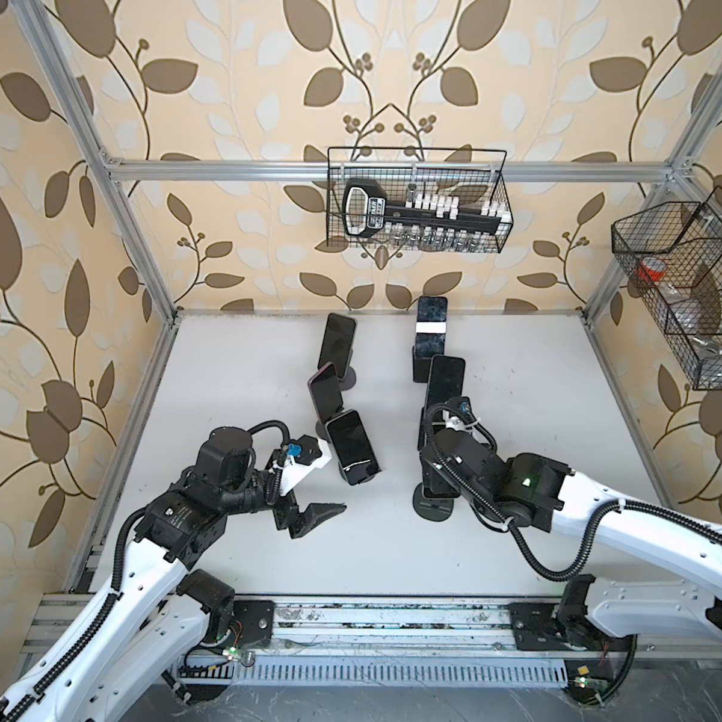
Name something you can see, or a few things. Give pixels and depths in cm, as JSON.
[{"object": "green front left phone", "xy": [354, 449], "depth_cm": 87.2}, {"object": "back right phone", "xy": [432, 312], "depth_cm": 103.3}, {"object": "red capped clear item", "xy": [651, 269], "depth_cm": 89.4}, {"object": "back left round stand", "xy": [348, 381], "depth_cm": 107.5}, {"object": "back left phone", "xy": [339, 334], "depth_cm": 101.4}, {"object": "front right black stand", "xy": [429, 508], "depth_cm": 84.1}]
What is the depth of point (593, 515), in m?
0.481
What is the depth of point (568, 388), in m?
1.076
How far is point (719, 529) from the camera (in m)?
0.442
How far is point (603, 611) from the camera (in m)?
0.608
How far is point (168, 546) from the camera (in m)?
0.502
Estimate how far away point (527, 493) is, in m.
0.518
